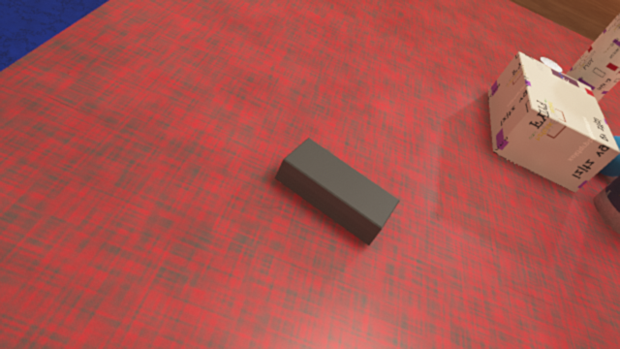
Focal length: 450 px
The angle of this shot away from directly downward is 49 degrees.
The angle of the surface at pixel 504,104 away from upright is 0 degrees.
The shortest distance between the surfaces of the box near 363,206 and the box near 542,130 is 17.5 centimetres.
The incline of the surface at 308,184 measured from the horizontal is 89 degrees.
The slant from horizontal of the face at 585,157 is 90 degrees.
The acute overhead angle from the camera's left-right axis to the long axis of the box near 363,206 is 30 degrees.
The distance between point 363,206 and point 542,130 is 21.9 centimetres.
